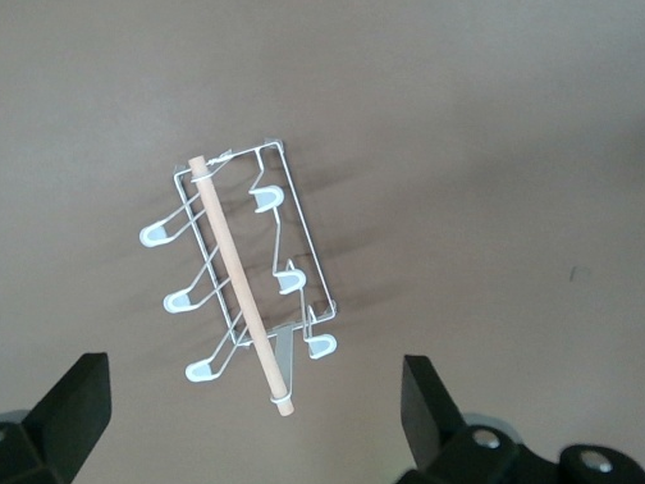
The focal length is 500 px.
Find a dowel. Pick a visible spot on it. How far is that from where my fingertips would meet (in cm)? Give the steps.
Where the fingertips would meet: pixel (255, 385), depth ≈ 16.4 cm
Dowel: pixel (204, 185), depth ≈ 42.1 cm
Forward = object depth - fingertip depth = 42.1 - 16.4 = 25.7 cm
Right of the fingertips ≈ -6.0 cm
Down from the fingertips ≈ -7.3 cm
Distance = sqrt(forward^2 + right^2 + down^2) = sqrt(25.7^2 + (-6.0)^2 + (-7.3)^2) = 27.4 cm
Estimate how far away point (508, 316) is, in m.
0.622
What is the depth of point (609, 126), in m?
0.583
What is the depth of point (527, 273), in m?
0.613
